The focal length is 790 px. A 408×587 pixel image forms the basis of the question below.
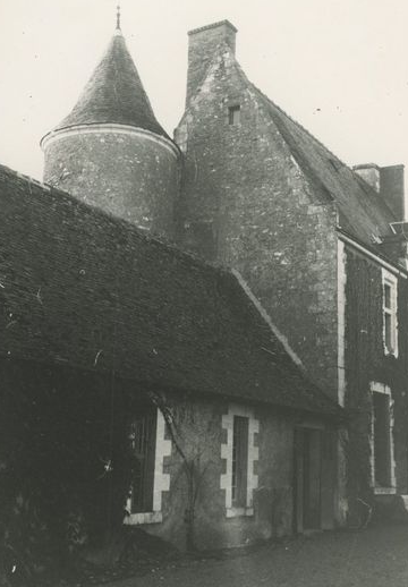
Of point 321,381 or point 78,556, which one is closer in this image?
point 78,556

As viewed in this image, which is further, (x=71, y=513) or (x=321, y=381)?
(x=321, y=381)

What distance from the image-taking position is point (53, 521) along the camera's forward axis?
9947mm

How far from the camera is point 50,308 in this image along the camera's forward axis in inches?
430

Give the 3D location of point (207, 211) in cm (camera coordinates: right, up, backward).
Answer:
(10, 199, -1920)

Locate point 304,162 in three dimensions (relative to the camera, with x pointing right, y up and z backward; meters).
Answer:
(2.44, 3.18, -19.22)

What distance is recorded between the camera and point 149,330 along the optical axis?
12.8 meters

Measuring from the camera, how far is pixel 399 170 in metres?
27.7

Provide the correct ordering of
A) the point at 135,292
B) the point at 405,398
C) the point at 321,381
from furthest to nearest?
the point at 405,398 → the point at 321,381 → the point at 135,292

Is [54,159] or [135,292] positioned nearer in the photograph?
[135,292]

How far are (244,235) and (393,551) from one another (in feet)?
25.7

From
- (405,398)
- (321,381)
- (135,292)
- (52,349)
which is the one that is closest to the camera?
(52,349)

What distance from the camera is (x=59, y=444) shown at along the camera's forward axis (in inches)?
397

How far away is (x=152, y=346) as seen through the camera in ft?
40.6

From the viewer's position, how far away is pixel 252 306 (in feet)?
58.1

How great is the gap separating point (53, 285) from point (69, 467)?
2743 mm

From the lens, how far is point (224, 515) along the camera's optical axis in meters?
13.6

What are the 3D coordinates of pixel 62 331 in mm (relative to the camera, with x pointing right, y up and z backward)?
(-1890, -508, -10642)

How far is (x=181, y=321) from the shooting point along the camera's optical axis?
14085 mm

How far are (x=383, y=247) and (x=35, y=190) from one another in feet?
34.8

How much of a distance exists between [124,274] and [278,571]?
5.47 m

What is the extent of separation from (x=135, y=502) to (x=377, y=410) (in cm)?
918

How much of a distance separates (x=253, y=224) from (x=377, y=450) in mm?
6171
